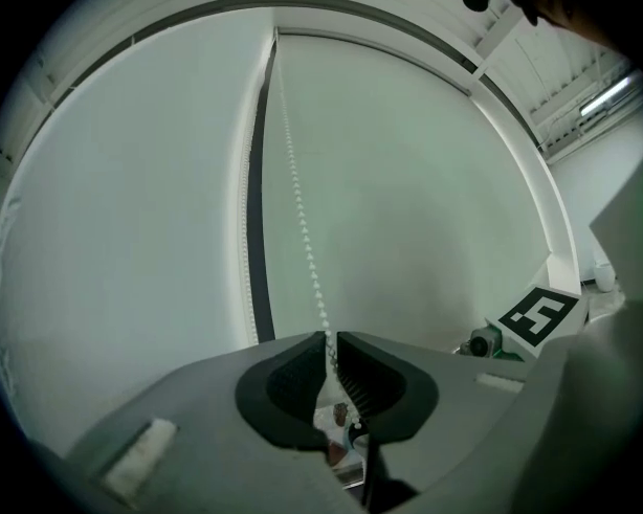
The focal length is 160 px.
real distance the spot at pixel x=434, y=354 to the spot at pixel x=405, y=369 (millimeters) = 22
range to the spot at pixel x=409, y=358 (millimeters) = 59
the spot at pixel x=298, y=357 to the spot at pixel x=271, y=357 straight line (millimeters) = 13
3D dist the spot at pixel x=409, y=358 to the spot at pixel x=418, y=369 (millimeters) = 9
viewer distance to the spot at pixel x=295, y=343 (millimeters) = 82
